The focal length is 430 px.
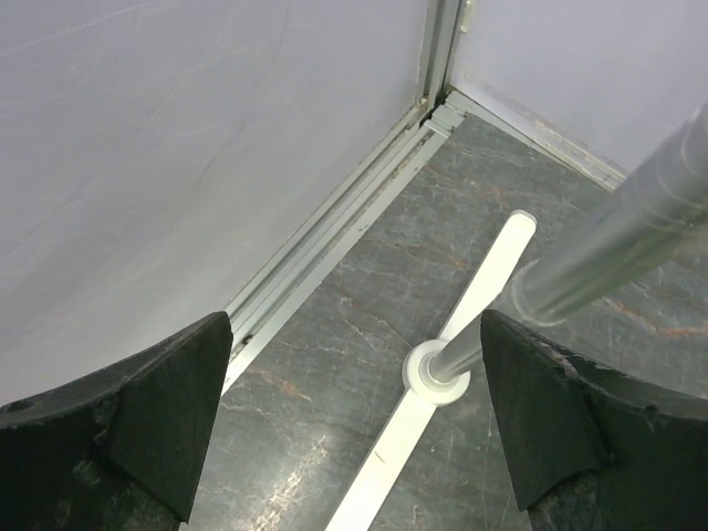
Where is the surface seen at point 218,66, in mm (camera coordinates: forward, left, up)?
(279, 93, 129)

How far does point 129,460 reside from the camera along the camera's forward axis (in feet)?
0.274

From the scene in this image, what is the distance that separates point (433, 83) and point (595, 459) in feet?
1.764

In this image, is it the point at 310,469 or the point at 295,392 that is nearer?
the point at 310,469

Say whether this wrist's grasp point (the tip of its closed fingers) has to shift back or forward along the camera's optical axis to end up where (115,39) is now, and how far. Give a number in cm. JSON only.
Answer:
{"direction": "forward", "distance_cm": 6.7}

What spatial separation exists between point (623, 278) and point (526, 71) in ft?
1.396

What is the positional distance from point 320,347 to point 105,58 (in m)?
0.288

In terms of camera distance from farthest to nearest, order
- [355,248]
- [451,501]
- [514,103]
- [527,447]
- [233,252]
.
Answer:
[514,103]
[355,248]
[233,252]
[451,501]
[527,447]

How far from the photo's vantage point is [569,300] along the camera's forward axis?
13.8 cm

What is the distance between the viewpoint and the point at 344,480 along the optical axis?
37.3cm

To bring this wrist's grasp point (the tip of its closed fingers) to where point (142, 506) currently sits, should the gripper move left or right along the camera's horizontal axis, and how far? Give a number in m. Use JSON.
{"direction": "left", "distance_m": 0.043}

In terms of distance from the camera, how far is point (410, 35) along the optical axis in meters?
0.460

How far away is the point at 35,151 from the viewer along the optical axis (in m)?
0.217

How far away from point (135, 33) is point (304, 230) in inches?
11.43

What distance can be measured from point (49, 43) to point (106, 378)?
184 millimetres

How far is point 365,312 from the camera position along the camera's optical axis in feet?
1.414

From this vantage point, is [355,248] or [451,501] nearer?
[451,501]

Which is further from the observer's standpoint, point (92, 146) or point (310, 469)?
point (310, 469)

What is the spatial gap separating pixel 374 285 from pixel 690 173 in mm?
364

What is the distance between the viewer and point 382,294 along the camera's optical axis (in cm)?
43.8

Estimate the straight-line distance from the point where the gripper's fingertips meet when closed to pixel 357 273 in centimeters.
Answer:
29.8

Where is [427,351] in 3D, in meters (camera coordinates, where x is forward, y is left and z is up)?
(0.387, -0.060, -0.077)

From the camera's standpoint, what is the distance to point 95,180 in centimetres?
25.5

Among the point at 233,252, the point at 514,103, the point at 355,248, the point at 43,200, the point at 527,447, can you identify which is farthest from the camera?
the point at 514,103

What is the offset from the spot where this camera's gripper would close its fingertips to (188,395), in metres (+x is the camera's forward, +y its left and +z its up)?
(-0.037, 0.043, -0.015)

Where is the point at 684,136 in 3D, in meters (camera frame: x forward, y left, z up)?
(0.083, -0.063, 0.025)

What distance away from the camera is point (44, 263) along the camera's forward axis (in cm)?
26.0
